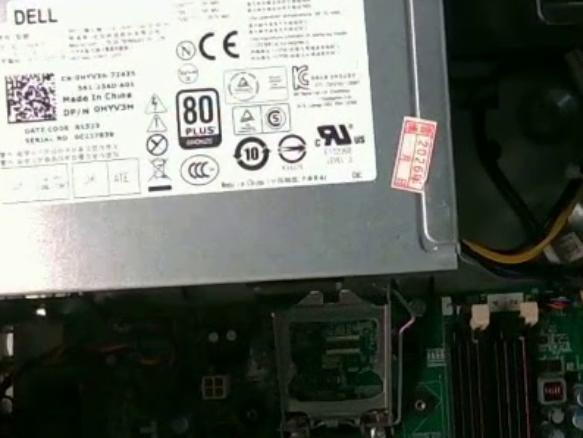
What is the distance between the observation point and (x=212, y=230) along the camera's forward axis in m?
0.120

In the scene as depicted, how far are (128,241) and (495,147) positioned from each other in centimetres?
20.1

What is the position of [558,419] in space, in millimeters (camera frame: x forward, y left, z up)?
(234, -114, -86)

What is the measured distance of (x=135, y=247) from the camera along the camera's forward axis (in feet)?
0.394

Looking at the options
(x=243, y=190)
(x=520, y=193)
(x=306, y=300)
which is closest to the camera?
(x=243, y=190)

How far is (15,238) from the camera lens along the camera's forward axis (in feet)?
0.399

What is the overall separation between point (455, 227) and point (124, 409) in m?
0.194

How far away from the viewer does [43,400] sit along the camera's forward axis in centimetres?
21.6

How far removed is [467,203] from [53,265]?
0.197 meters

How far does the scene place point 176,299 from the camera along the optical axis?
0.856ft

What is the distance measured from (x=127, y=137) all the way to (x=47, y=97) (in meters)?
0.018

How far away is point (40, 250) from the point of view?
12.1 centimetres

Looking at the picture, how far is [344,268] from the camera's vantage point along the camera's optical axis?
117 mm

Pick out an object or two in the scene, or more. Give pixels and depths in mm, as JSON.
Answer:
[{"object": "grey power supply", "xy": [156, 102], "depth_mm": 123}, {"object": "cpu socket", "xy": [335, 366], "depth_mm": 253}]

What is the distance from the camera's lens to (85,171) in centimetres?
12.2

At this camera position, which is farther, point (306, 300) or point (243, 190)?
point (306, 300)

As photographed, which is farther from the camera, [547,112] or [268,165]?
[547,112]

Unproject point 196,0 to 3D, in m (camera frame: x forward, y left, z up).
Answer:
(0.125, 0.019, 0.044)
